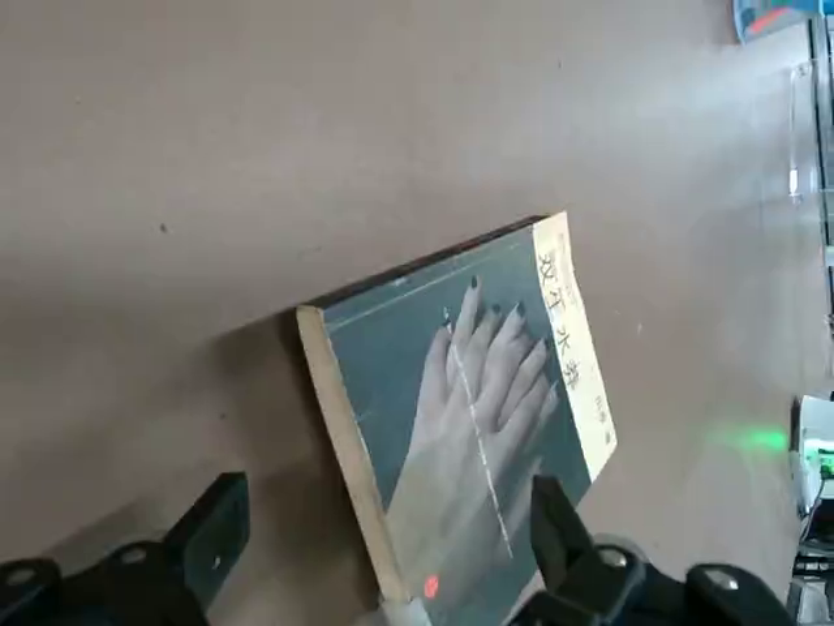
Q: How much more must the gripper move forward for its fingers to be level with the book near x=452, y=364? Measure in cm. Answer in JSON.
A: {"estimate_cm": 6.3}
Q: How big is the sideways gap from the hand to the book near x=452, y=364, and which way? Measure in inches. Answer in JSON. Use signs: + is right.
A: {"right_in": 0.8}
